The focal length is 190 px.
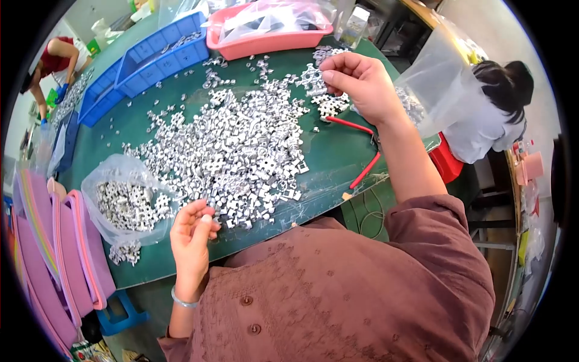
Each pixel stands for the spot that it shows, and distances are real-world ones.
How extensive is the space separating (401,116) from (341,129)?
0.601 feet

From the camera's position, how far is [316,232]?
0.752 ft

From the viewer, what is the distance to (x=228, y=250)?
31.2 cm

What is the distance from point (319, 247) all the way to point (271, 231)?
134mm

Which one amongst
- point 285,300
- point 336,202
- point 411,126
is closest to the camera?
point 285,300

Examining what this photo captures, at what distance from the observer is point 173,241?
0.732 feet

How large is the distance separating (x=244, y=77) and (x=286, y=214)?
0.319 metres

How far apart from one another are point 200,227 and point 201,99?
288 millimetres

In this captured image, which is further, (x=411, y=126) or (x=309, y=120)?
(x=309, y=120)

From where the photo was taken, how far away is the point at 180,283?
21.9cm

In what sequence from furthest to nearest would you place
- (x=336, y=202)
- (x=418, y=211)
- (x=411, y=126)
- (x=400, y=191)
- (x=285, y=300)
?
(x=336, y=202) → (x=400, y=191) → (x=418, y=211) → (x=411, y=126) → (x=285, y=300)

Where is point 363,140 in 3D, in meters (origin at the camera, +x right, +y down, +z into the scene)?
(0.167, -0.085, 0.354)

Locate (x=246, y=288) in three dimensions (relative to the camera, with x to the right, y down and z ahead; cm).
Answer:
(-4.2, 12.3, 18.3)

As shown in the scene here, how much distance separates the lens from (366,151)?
349mm

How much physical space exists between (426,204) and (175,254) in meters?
0.382

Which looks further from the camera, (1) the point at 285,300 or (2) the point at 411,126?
(2) the point at 411,126

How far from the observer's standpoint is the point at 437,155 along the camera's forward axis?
0.683 meters

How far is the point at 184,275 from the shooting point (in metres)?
0.217

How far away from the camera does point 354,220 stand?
1020 mm

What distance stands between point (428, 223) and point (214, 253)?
35.0 cm

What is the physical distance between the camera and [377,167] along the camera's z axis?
1.131ft

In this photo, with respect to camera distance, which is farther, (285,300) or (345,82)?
(345,82)

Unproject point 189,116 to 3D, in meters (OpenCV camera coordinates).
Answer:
(-0.210, -0.144, 0.359)
